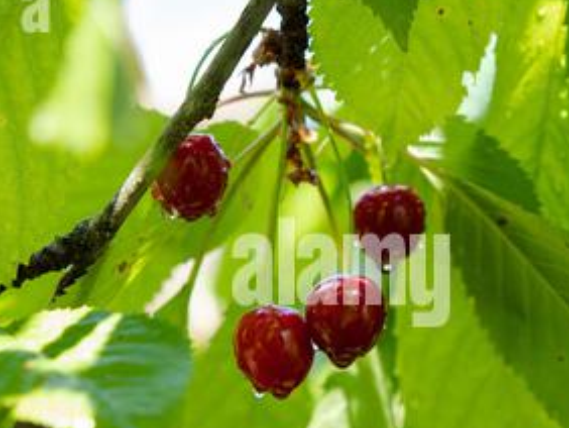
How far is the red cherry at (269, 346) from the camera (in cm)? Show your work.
Endpoints: (275, 305), (275, 398)
Physical span ≈ 2.5 cm
Apparent span = 398 - 305 = 93 px
Focal length ≈ 2160 px
Depth = focal length × physical span / apparent span = 2160 × 2.5 / 93 = 58.1 cm
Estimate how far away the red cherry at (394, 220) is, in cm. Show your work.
Endpoints: (385, 185), (385, 265)
Physical span ≈ 2.3 cm
Apparent span = 265 - 185 = 80 px
Depth = focal length × physical span / apparent span = 2160 × 2.3 / 80 = 62.1 cm
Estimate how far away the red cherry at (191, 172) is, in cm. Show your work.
Endpoints: (213, 136), (166, 212)
Physical span ≈ 2.4 cm
Apparent span = √((213 - 166)² + (212 - 136)²) = 89 px
Depth = focal length × physical span / apparent span = 2160 × 2.4 / 89 = 58.2 cm
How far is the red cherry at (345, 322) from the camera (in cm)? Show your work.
Endpoints: (344, 275), (344, 368)
Physical span ≈ 2.4 cm
Apparent span = 368 - 275 = 93 px
Depth = focal length × physical span / apparent span = 2160 × 2.4 / 93 = 55.7 cm
